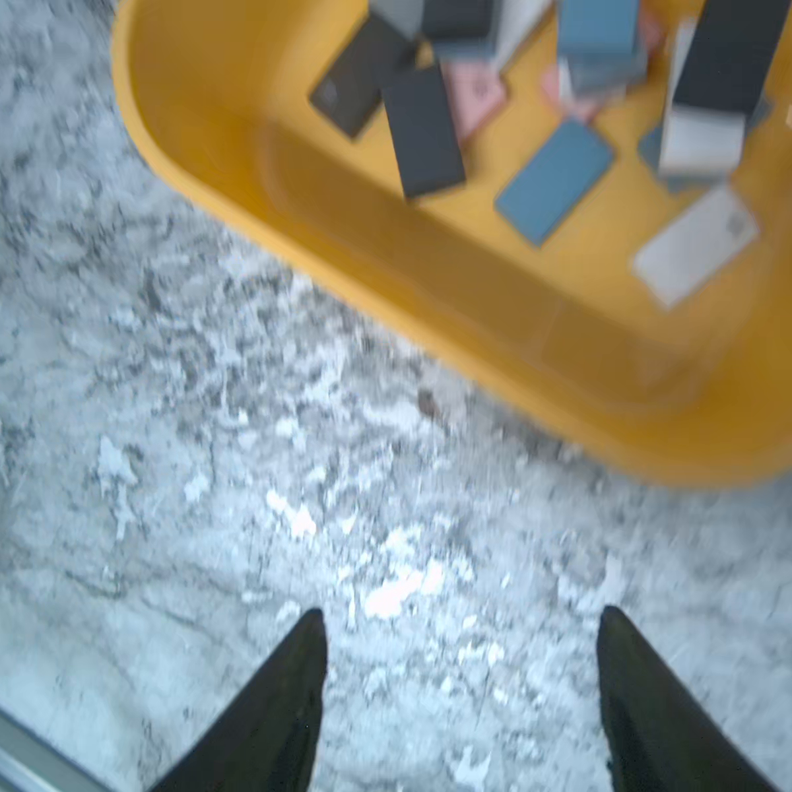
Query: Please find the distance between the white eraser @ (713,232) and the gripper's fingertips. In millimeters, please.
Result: 163 mm
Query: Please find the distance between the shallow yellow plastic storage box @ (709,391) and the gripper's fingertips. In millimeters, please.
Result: 134 mm
